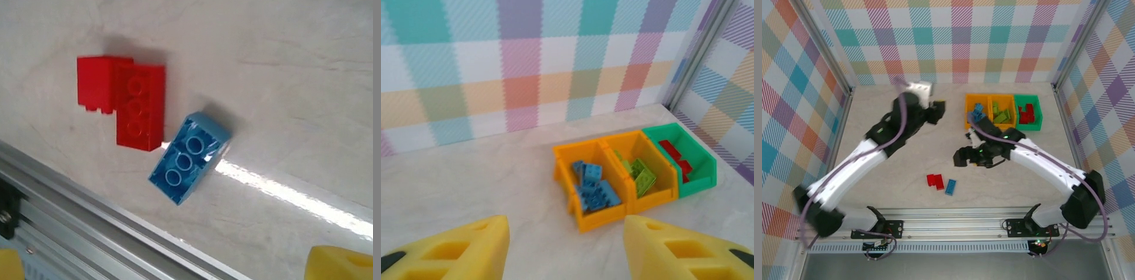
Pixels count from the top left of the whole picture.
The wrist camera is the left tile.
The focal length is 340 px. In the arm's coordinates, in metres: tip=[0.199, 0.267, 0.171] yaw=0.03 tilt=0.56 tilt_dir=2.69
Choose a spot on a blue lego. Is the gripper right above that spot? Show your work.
Blue lego: at (188, 155)
Where the gripper would land: (275, 146)
Error right in the image ≈ -0.054 m
Error up in the image ≈ -0.008 m
Image right, in the arm's axes = (cos(yaw), sin(yaw)) = (cos(0.03), sin(0.03)) = (1.000, 0.030)
Image up, in the arm's axes = (-sin(yaw), cos(yaw)) = (-0.030, 1.000)
Move = error right × image right + error up × image up = -0.054 × (1.000, 0.030) + (-0.008) × (-0.030, 1.000) = (-0.054, -0.010) m
Goal = tip + move = (0.199, 0.267) + (-0.054, -0.010) = (0.145, 0.257) m
Length of the move = √((-0.054)² + (-0.010)²) = 0.055 m
Lined up (within 0.02 m)? 0.055 ≥ 0.02, so no
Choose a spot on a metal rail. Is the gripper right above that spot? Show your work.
Metal rail: at (102, 223)
Where the gripper would land: (275, 146)
Error right in the image ≈ -0.161 m
Error up in the image ≈ -0.097 m
Image right, in the arm's axes = (cos(yaw), sin(yaw)) = (cos(0.03), sin(0.03)) = (1.000, 0.030)
Image up, in the arm's axes = (-sin(yaw), cos(yaw)) = (-0.030, 1.000)
Move = error right × image right + error up × image up = -0.161 × (1.000, 0.030) + (-0.097) × (-0.030, 1.000) = (-0.158, -0.102) m
Goal = tip + move = (0.199, 0.267) + (-0.158, -0.102) = (0.041, 0.165) m
Length of the move = √((-0.158)² + (-0.102)²) = 0.188 m
Lined up (within 0.02 m)? 0.188 ≥ 0.02, so no
